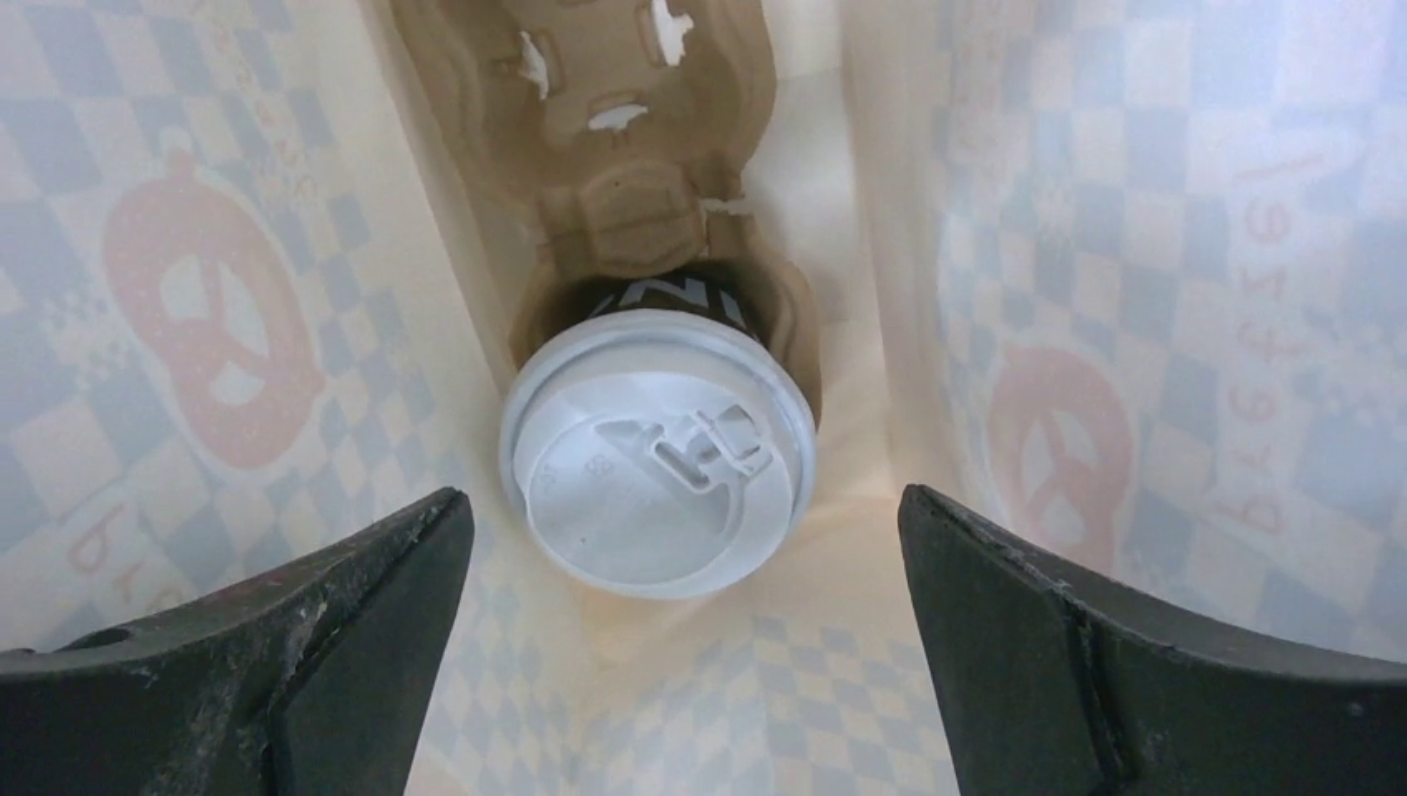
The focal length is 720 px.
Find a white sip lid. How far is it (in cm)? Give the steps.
Pixel: (657, 443)
Edges: (500, 454), (815, 454)
Apparent size = 815 − 500 = 315 px
Real size ≈ 8.7 cm
Depth = focal length × real size / apparent size = 720 × 8.7 / 315 = 19.9 cm
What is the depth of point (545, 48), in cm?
23.1
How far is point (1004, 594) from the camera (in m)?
0.100
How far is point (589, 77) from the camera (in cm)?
23.7
